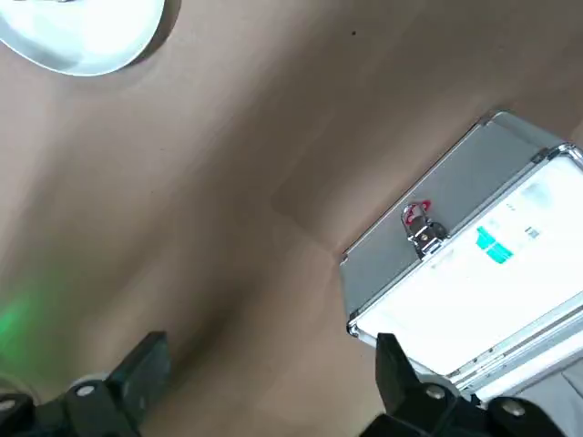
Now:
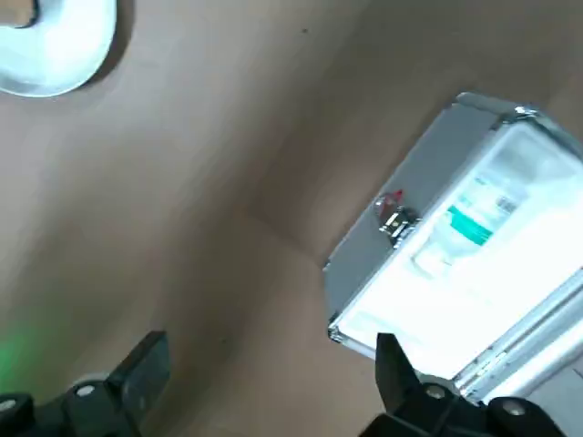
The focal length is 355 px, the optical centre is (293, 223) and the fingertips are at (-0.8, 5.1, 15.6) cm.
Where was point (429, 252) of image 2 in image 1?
[451, 264]
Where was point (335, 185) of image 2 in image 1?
[361, 185]
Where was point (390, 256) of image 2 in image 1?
[416, 267]
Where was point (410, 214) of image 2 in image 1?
[439, 229]
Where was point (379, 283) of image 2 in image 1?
[401, 289]
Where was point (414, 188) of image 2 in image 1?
[443, 203]
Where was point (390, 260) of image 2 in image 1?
[415, 271]
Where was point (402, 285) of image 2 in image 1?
[421, 291]
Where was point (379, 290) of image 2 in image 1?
[400, 295]
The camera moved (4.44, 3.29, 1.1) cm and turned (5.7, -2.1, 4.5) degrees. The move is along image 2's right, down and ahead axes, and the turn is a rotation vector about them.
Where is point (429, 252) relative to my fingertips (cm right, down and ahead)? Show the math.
In image 1: (451, 264)
Lens distortion: small
Without the rotation = (451, 264) rotated by (-5.7, 2.1, -4.5) degrees = (474, 288)
Disparity in x = 474 - 429 = 45 px
Pixels from centre = 474 - 293 = 181 px
Depth = (focal length * move right - pixels from centre * move ahead) / disparity = (355 * 4.44 - 181 * 1.1) / 45 = (1576.2 - 199.1) / 45 = 1377.1 / 45 = 30.6 cm
Right of the camera = (x - centre x) * depth / focal length = (429 - 293) * 30.6 / 355 = 11.7 cm
Down from the camera = (y - centre y) * depth / focal length = (252 - 223) * 30.6 / 355 = 2.5 cm
Offset = (right, down, depth) - fingertips = (11.7, 2.5, 30.6) - (-0.8, 5.1, 15.6) = (12.5, -2.6, 15.0) cm
If I closed now, would that point be between the fingertips? no
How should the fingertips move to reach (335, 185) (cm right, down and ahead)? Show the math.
In image 1: (361, 185)
Lens distortion: small
Without the rotation = (361, 185) rotated by (-5.7, 2.1, -4.5) degrees = (372, 215)
Disparity in x = 372 - 335 = 37 px
Pixels from centre = 372 - 293 = 79 px
Depth = (focal length * move right - pixels from centre * move ahead) / disparity = (355 * 4.44 - 79 * 1.1) / 37 = (1576.2 - 86.9) / 37 = 1489.3 / 37 = 40.3 cm
Right of the camera = (x - centre x) * depth / focal length = (335 - 293) * 40.3 / 355 = 4.8 cm
Down from the camera = (y - centre y) * depth / focal length = (185 - 223) * 40.3 / 355 = -4.3 cm
Offset = (right, down, depth) - fingertips = (4.8, -4.3, 40.3) - (-0.8, 5.1, 15.6) = (5.6, -9.4, 24.7) cm
If I closed now, would that point be between the fingertips? no
